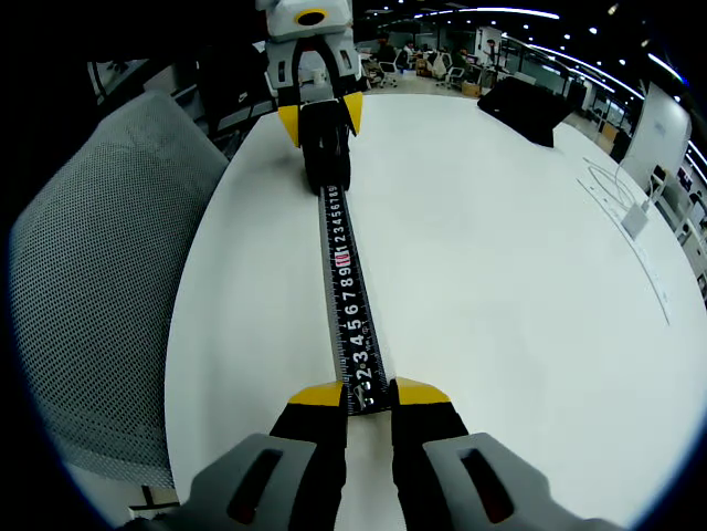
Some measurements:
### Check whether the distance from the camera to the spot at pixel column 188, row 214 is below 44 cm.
Yes

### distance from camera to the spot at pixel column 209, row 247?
Approximately 19.8 cm

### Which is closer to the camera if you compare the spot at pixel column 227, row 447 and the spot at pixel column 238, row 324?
The spot at pixel column 227, row 447

